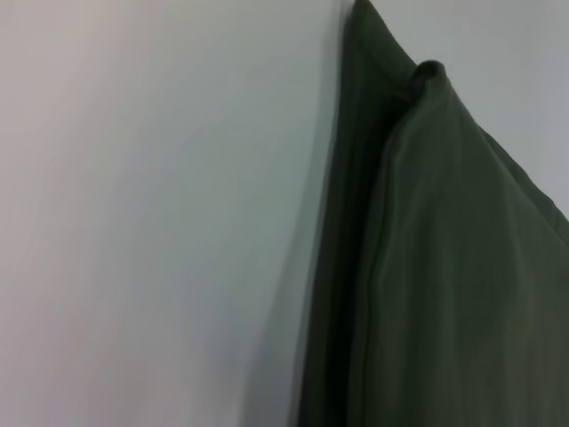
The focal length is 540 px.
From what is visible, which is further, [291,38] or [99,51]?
[291,38]

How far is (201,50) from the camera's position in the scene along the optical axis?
0.185m

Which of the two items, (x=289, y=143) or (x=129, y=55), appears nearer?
(x=129, y=55)

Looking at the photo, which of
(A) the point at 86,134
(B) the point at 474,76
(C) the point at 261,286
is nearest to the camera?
(A) the point at 86,134

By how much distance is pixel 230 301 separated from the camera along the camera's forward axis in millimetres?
177

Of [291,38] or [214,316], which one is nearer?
[214,316]

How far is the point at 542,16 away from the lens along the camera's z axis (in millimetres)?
455

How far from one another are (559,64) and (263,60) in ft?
1.202

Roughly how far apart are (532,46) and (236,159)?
0.337m

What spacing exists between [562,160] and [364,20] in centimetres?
26.8

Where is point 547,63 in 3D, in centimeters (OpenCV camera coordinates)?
(21.8, -12.4, 44.4)

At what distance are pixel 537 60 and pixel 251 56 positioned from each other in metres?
0.317

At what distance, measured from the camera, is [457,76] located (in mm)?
322

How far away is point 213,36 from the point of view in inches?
7.49

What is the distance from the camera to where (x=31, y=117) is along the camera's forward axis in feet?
0.462

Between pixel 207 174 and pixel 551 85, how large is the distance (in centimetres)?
37.3

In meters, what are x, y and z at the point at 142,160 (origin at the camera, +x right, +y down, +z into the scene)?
(-0.040, -0.017, 0.162)

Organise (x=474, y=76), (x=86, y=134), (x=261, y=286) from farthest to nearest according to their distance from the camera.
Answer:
(x=474, y=76)
(x=261, y=286)
(x=86, y=134)

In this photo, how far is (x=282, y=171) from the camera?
205mm

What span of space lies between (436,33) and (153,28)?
195 millimetres

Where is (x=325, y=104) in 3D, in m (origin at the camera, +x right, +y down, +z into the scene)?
(0.020, -0.047, 0.230)

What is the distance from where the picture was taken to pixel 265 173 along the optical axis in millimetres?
198

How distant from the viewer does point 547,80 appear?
0.439 metres
